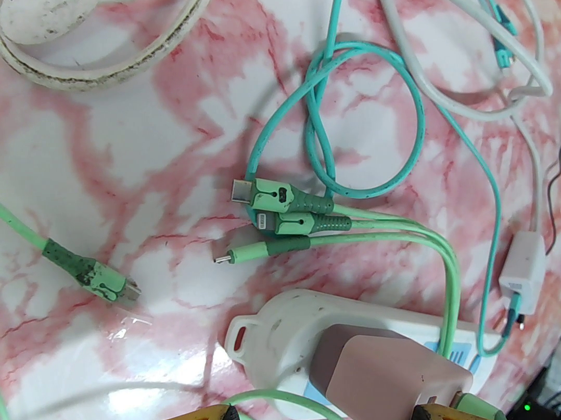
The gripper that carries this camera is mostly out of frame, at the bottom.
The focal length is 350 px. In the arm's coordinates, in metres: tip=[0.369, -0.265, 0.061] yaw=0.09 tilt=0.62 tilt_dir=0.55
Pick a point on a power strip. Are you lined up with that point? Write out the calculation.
Power strip: pixel (273, 343)
Spot straight below the gripper: (240, 346)
Offset right in the image ≈ 0.008 m
Offset up in the image ≈ 0.004 m
Image right, in the arm's axes = (cos(yaw), sin(yaw)) = (cos(0.09), sin(0.09)) = (0.996, 0.090)
Image up, in the arm's axes = (-sin(yaw), cos(yaw)) = (-0.090, 0.996)
Move = offset right × image right + offset up × image up = 0.008 × (0.996, 0.090) + 0.004 × (-0.090, 0.996) = (0.008, 0.005) m
New position = tip + move = (0.369, -0.265) + (0.008, 0.005) = (0.377, -0.260) m
Length of the move = √(0.008² + 0.005²) = 0.009 m
Lined up (within 0.02 m)? 0.009 < 0.02, so yes
